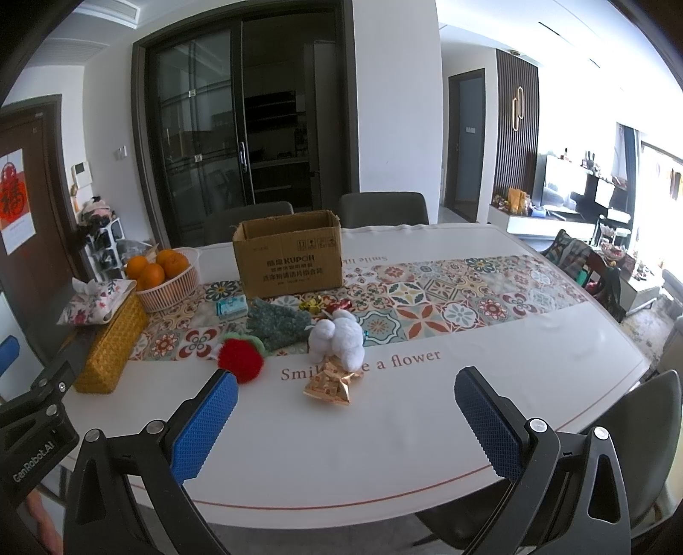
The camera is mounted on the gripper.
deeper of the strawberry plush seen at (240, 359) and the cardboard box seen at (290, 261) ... the cardboard box
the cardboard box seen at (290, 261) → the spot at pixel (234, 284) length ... 0.214 m
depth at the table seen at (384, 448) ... 0.300 m
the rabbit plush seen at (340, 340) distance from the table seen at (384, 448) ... 0.179 m
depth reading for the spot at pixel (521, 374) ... 0.375 m
